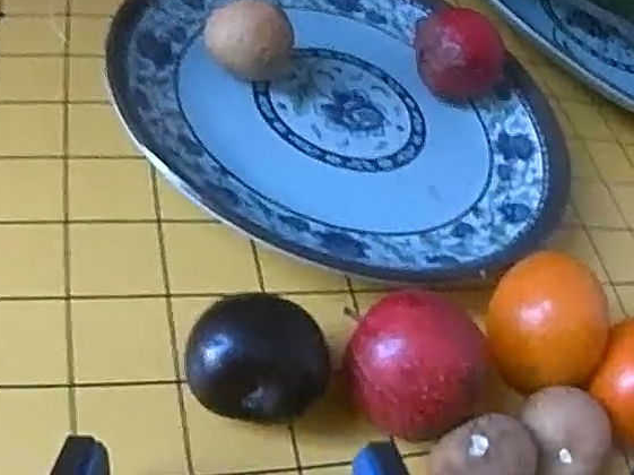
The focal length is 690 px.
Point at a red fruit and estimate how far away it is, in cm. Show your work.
Position in the image: (414, 362)
Edge pixels: (416, 291), (416, 440)
Size in pixels = 440 - 291 = 149 px
Real size ≈ 3.1 cm
Depth = focal length · real size / size in pixels = 690 · 3.1 / 149 = 14.4 cm
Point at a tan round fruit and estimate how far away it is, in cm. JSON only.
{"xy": [483, 464], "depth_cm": 13.1}
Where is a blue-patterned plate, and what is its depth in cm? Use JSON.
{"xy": [339, 163], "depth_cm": 19.4}
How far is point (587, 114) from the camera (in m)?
0.250
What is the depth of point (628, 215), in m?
0.220
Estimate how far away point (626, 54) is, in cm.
28.1
